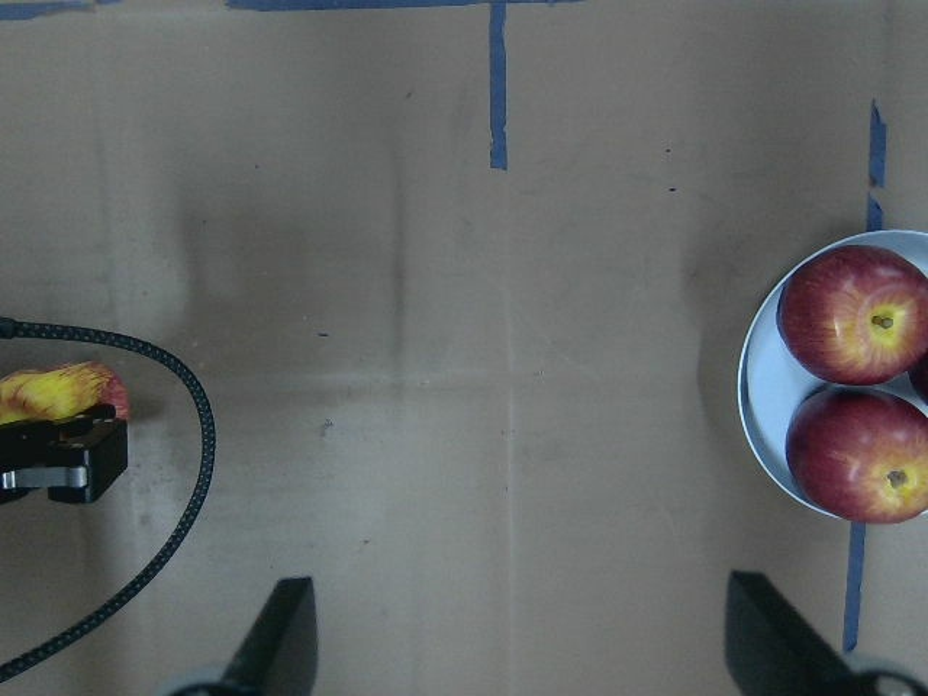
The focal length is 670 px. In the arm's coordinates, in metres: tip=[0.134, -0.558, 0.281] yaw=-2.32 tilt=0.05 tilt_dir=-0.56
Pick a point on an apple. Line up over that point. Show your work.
Apple: pixel (851, 312)
Where the gripper would land: (491, 412)
Gap right in the image: about 0.193 m
Gap up in the image: about 0.060 m
Image right, in the arm's axes = (cos(yaw), sin(yaw)) = (cos(-2.32), sin(-2.32)) = (-0.681, -0.732)
Image up, in the arm's axes = (-sin(yaw), cos(yaw)) = (0.732, -0.681)
Move = gap right * image right + gap up * image up = 0.193 * (-0.681, -0.732) + 0.060 * (0.732, -0.681) = (-0.088, -0.182) m
Target = tip + move = (0.134, -0.558) + (-0.088, -0.182) = (0.046, -0.740) m
Distance to move = sqrt((-0.088)^2 + (-0.182)^2) = 0.202 m
Already lined up (within 0.02 m)? 0.202 >= 0.02, so no
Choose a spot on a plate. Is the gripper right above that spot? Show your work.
Plate: pixel (775, 383)
Where the gripper would land: (491, 412)
Gap right in the image: about 0.180 m
Gap up in the image: about 0.015 m
Image right, in the arm's axes = (cos(yaw), sin(yaw)) = (cos(-2.32), sin(-2.32)) = (-0.681, -0.732)
Image up, in the arm's axes = (-sin(yaw), cos(yaw)) = (0.732, -0.681)
Move = gap right * image right + gap up * image up = 0.180 * (-0.681, -0.732) + 0.015 * (0.732, -0.681) = (-0.112, -0.142) m
Target = tip + move = (0.134, -0.558) + (-0.112, -0.142) = (0.022, -0.700) m
Distance to move = sqrt((-0.112)^2 + (-0.142)^2) = 0.181 m
Lined up (within 0.02 m)? 0.181 >= 0.02, so no
